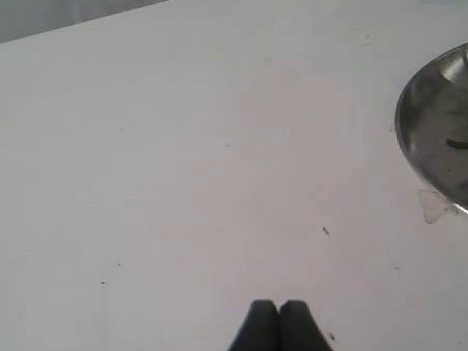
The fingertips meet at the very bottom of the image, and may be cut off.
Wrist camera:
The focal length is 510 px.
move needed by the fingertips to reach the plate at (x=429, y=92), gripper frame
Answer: right by 11.7 centimetres, up by 1.4 centimetres, forward by 29.3 centimetres
